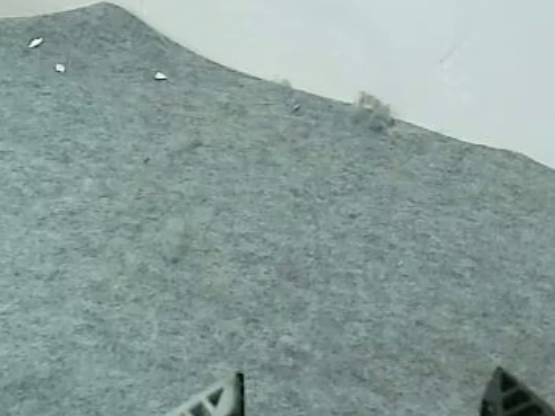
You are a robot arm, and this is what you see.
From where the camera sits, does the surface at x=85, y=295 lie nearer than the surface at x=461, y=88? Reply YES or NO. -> YES
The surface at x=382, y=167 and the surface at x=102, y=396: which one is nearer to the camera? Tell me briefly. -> That's the surface at x=102, y=396.
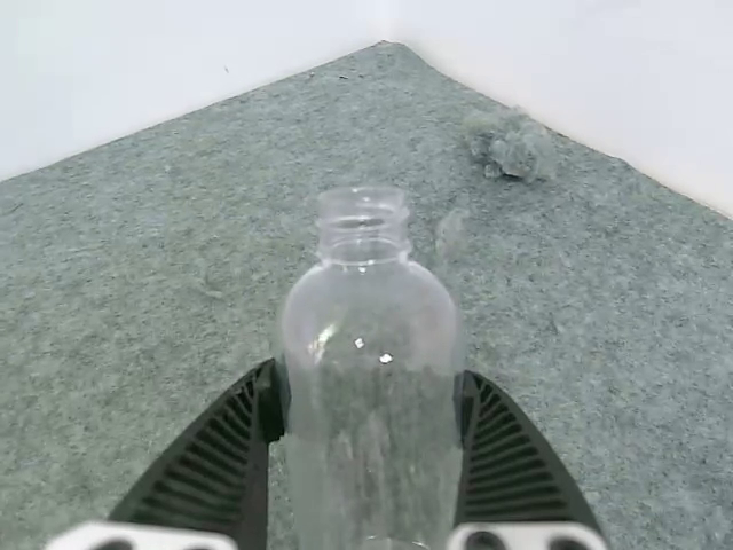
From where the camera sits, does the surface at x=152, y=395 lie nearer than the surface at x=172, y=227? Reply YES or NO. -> YES
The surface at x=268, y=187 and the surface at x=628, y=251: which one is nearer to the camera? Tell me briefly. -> That's the surface at x=628, y=251.
